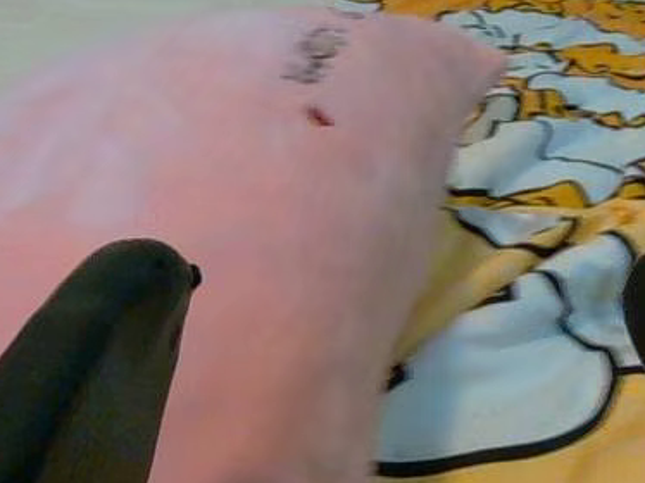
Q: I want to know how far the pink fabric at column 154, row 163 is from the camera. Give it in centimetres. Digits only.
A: 19.1
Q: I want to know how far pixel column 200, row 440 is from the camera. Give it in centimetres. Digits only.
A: 13.1
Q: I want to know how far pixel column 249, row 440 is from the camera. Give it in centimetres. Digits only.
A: 13.3
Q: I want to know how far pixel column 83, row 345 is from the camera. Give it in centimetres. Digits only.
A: 7.3
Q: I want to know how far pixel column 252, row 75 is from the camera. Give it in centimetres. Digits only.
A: 23.4
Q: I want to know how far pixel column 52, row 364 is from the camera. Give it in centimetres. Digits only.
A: 7.0
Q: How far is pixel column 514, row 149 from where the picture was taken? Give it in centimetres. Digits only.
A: 52.0
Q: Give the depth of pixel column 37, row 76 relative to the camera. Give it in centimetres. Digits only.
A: 25.6
